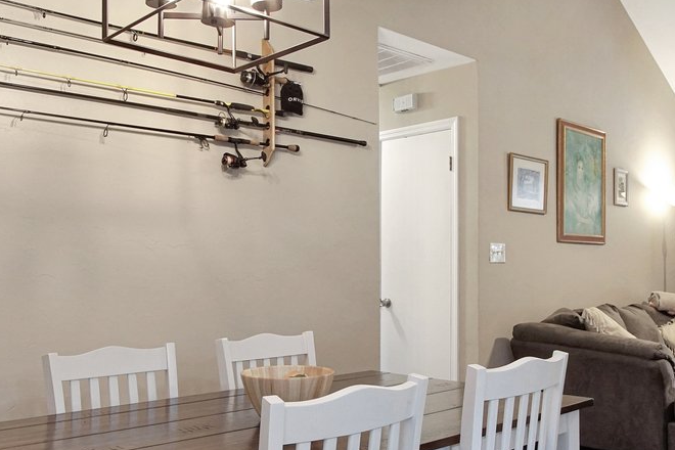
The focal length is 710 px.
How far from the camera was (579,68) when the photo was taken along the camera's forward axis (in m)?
5.17

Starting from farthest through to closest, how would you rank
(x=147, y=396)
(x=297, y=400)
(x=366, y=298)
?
1. (x=366, y=298)
2. (x=147, y=396)
3. (x=297, y=400)

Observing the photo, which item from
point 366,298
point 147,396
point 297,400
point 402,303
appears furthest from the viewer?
point 402,303

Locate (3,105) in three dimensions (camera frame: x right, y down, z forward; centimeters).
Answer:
(-111, -39, 240)

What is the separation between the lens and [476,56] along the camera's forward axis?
429 centimetres

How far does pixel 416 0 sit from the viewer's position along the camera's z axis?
391 cm

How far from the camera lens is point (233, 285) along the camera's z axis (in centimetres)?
297

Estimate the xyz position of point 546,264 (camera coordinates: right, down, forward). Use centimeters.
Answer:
(139, 27, 472)

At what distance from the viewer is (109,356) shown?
2051mm

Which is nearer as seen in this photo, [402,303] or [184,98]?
[184,98]

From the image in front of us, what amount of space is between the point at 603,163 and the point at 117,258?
155 inches

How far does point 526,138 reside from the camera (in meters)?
4.62

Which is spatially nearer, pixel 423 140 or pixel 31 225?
pixel 31 225

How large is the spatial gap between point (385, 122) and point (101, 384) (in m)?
2.89

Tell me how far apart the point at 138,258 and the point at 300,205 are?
838 mm

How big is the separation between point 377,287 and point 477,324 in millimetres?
874

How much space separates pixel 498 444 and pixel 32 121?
1.85m

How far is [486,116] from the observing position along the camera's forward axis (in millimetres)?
4322

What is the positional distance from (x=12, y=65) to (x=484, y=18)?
286 centimetres

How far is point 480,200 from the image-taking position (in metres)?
4.23

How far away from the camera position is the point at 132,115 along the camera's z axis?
8.84 feet

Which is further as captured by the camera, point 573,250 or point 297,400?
point 573,250

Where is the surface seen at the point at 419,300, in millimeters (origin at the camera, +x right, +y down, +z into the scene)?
(515, 475, 4433)
